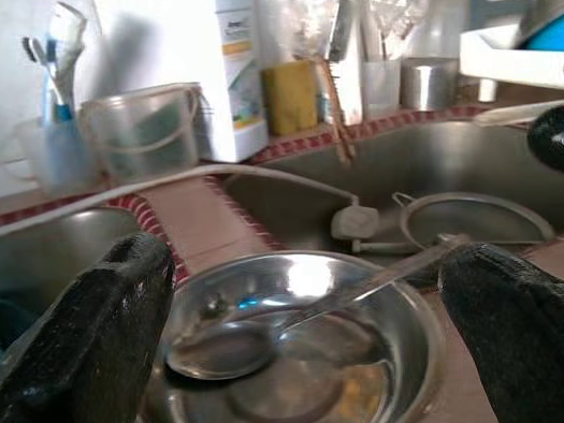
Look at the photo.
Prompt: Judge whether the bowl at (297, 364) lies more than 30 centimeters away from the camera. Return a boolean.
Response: false

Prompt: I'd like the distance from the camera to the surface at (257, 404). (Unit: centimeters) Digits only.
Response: 20.2

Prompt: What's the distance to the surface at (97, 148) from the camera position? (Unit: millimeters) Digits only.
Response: 452

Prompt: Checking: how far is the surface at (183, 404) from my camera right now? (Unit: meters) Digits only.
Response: 0.204

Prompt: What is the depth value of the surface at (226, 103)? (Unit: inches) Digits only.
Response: 19.2

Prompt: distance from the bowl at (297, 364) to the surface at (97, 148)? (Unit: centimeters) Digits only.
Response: 33.8

